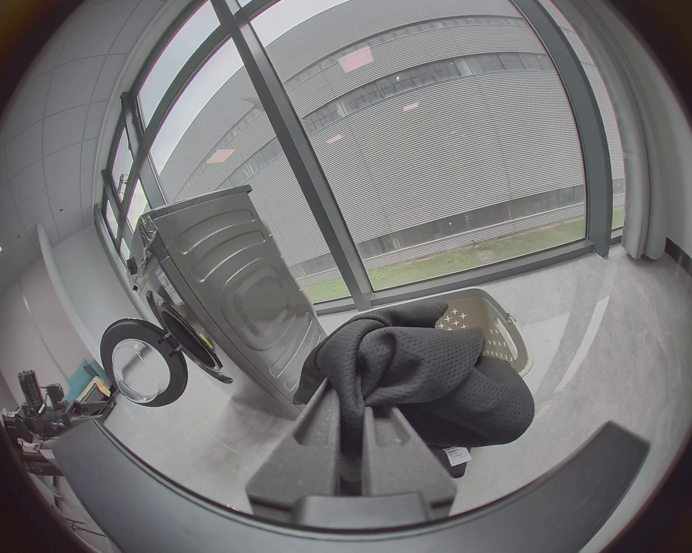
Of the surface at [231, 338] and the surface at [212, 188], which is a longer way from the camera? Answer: The surface at [212, 188]
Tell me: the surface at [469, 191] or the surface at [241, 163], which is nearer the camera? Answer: The surface at [469, 191]
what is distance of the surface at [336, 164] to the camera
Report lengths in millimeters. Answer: About 866 mm
